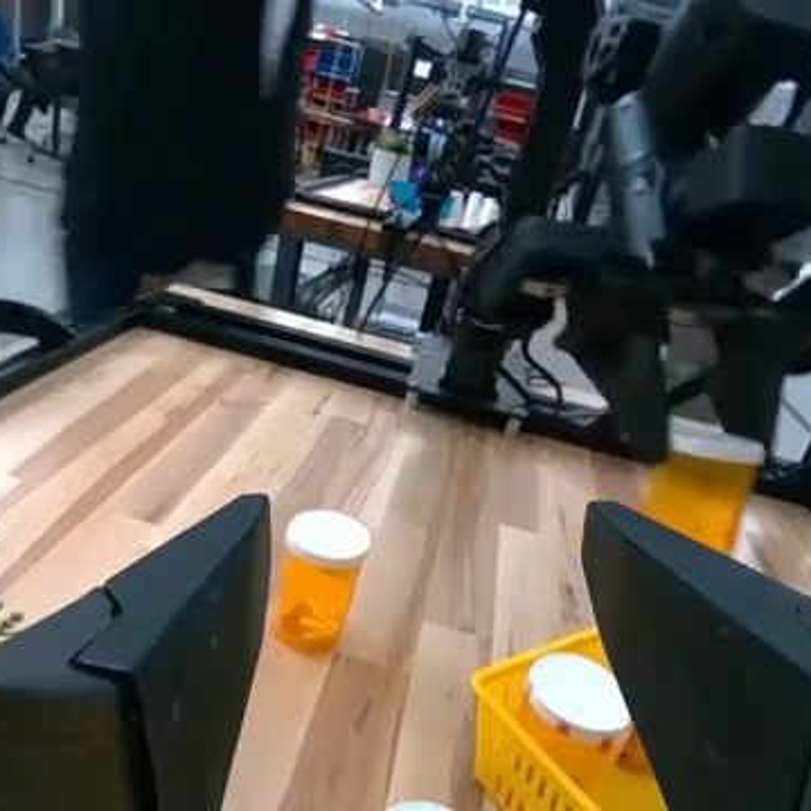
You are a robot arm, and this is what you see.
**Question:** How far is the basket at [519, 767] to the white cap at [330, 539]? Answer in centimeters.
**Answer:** 14

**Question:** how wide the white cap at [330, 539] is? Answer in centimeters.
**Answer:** 4

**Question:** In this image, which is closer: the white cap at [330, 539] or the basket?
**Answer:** basket

